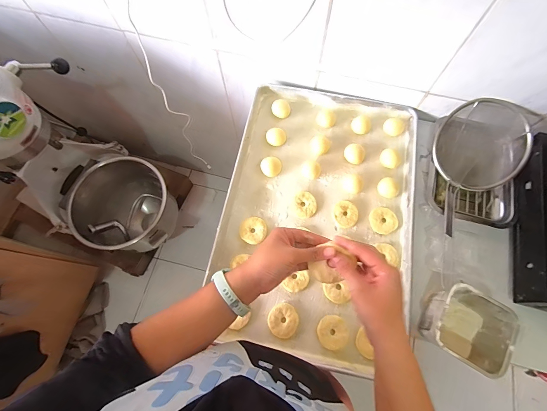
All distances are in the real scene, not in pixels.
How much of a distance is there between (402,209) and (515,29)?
35.7cm

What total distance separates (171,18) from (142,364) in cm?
67.2

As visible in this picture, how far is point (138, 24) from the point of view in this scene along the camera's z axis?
629 millimetres

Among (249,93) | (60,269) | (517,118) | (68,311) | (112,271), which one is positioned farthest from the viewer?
(112,271)

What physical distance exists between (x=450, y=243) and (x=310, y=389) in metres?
0.398

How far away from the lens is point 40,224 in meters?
1.337

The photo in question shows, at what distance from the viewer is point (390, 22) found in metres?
0.526

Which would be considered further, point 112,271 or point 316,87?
point 112,271

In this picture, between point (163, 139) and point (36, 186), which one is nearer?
point (36, 186)

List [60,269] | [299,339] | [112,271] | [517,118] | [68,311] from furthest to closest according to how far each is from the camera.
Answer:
[112,271] → [68,311] → [60,269] → [517,118] → [299,339]

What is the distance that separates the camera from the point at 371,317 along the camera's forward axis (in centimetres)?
32.2

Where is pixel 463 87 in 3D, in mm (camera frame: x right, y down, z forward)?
(403, -250, 587)

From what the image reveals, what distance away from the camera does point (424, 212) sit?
61.3 cm

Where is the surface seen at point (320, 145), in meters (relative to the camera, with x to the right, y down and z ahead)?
(0.110, -0.140, 0.653)

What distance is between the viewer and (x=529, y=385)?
110.3 centimetres

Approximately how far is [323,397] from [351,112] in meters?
0.609

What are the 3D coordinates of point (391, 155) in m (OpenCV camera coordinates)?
(0.269, -0.115, 0.634)

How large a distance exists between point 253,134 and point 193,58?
26.0cm

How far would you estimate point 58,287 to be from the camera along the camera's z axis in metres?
0.911

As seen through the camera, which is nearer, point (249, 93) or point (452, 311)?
point (452, 311)

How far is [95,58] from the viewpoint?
887 millimetres

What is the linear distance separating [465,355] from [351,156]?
1.489ft

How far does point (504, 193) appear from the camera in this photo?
0.618 metres
